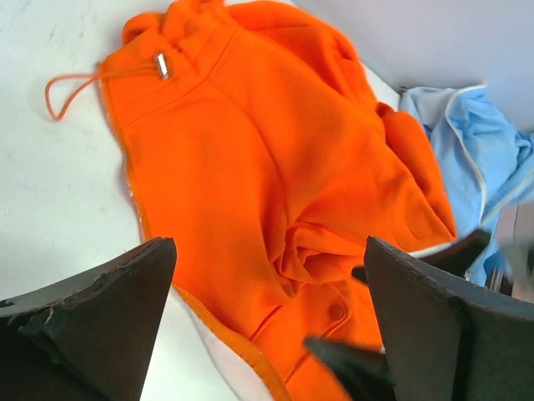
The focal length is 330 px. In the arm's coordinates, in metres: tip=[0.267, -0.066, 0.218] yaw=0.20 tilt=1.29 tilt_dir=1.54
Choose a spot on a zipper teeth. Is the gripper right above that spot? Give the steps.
Zipper teeth: pixel (177, 287)
Spot straight below the gripper: (132, 278)
Error right in the image ~ 0.042 m
Error up in the image ~ -0.005 m
Image right, in the arm's axes = (cos(yaw), sin(yaw)) = (cos(0.20), sin(0.20)) = (0.980, 0.199)
Image up, in the arm's axes = (-sin(yaw), cos(yaw)) = (-0.199, 0.980)
Move = error right * image right + error up * image up = 0.042 * (0.980, 0.199) + (-0.005) * (-0.199, 0.980) = (0.042, 0.003) m
Target = tip + move = (0.267, -0.066) + (0.042, 0.003) = (0.309, -0.063) m
Length of the move = sqrt(0.042**2 + 0.003**2) = 0.042 m
Lined up (within 0.02 m)? 0.042 >= 0.02, so no
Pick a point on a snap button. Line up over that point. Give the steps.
Snap button: pixel (336, 311)
Spot straight below the gripper: (132, 278)
Error right in the image ~ 0.238 m
Error up in the image ~ -0.025 m
Image right, in the arm's axes = (cos(yaw), sin(yaw)) = (cos(0.20), sin(0.20)) = (0.980, 0.199)
Image up, in the arm's axes = (-sin(yaw), cos(yaw)) = (-0.199, 0.980)
Move = error right * image right + error up * image up = 0.238 * (0.980, 0.199) + (-0.025) * (-0.199, 0.980) = (0.238, 0.023) m
Target = tip + move = (0.267, -0.066) + (0.238, 0.023) = (0.505, -0.043) m
Length of the move = sqrt(0.238**2 + 0.023**2) = 0.239 m
Lined up to begin with (within 0.02 m)? 0.239 >= 0.02, so no
